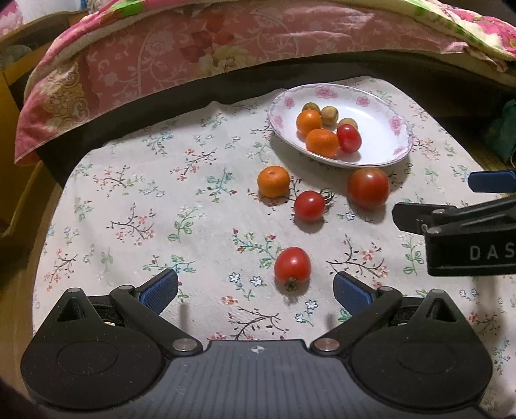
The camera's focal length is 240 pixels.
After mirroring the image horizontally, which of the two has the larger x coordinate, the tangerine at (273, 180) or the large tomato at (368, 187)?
the tangerine

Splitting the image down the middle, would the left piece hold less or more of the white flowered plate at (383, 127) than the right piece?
less

